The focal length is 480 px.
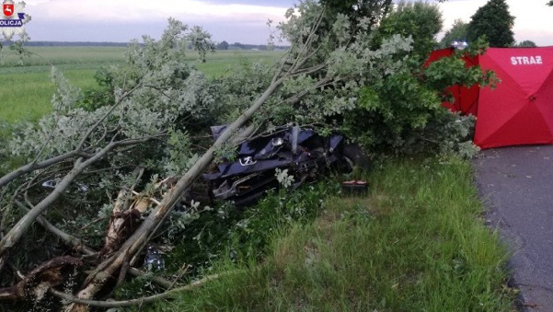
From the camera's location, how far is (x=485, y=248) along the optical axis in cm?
355

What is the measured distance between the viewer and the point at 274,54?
751cm

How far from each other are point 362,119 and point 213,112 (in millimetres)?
2067

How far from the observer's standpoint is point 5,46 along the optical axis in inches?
163

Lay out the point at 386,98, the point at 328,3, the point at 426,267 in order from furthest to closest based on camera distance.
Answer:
the point at 328,3 > the point at 386,98 > the point at 426,267

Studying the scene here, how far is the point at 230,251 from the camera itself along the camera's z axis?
13.3 ft

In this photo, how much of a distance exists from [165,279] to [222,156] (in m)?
1.43

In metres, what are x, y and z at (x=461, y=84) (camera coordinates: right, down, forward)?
(2.28, -0.89, 5.95)

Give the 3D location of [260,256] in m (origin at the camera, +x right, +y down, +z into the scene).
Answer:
(-0.13, 0.82, 3.96)

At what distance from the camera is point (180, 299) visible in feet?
11.4

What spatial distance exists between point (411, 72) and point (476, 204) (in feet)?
7.26

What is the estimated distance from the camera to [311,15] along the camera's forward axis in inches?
280

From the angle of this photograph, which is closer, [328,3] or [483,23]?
[328,3]

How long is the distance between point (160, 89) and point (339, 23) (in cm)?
276

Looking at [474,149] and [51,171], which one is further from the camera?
[474,149]

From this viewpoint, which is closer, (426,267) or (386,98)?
(426,267)

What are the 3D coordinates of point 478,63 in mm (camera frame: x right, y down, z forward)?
(2917, -1326, 6955)

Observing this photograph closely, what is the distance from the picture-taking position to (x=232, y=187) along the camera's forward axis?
524 centimetres

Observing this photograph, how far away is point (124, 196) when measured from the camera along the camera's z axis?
15.5 ft

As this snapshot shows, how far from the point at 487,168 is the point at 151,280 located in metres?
4.44

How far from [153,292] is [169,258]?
51cm

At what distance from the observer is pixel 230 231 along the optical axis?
14.7 feet

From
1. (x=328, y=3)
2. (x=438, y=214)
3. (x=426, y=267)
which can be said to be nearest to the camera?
(x=426, y=267)
